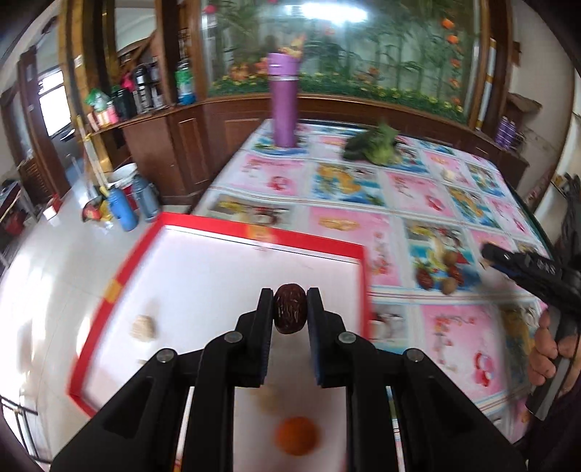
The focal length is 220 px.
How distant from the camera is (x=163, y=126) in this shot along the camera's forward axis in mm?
1091

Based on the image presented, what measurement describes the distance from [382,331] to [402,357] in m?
0.154

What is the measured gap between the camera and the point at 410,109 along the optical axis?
1030 mm

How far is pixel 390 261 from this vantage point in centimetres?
26.1

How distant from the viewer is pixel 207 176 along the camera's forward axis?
150.3 centimetres

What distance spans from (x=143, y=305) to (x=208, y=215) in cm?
15.6

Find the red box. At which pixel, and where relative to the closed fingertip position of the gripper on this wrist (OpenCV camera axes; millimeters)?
(224, 227), offset (-76, -49, 130)

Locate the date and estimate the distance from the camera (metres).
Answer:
(290,312), 0.109 metres

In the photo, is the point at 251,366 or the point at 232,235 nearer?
the point at 251,366

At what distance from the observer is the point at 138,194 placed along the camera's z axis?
126.9 centimetres

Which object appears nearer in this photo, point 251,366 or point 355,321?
point 251,366

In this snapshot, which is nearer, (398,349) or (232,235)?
(398,349)

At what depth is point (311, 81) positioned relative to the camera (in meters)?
1.073

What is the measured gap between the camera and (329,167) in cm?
42.1

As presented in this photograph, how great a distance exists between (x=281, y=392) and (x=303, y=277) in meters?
0.124

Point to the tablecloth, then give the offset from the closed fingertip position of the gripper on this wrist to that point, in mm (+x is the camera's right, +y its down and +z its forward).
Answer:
(458, 326), offset (198, 67, 59)

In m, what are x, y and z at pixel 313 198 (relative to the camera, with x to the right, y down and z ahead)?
(0.041, -0.066, 0.350)

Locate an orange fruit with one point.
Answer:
[296,440]

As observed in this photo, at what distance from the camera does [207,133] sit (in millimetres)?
1292

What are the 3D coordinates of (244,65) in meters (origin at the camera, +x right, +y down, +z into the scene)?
(-0.259, -1.030, 1.010)

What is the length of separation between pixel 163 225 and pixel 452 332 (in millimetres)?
384
